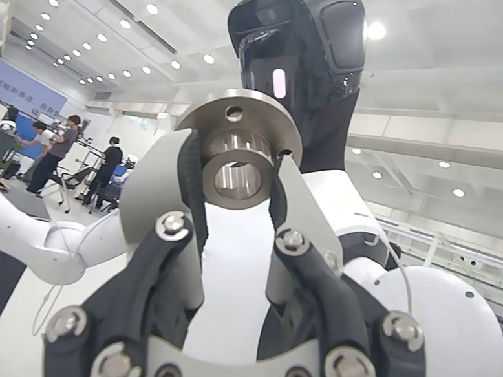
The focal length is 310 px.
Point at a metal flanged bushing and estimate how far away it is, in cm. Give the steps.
Pixel: (244, 128)
Edges: (222, 92), (265, 199)
Apparent size = sqrt((265 - 222)**2 + (199 - 92)**2) = 115 px
Actual size ~ 4.9 cm
Depth = focal length * actual size / apparent size = 310 * 4.9 / 115 = 13.2 cm
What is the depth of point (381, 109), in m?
6.400
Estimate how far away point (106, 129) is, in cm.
753.5
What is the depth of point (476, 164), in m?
5.613
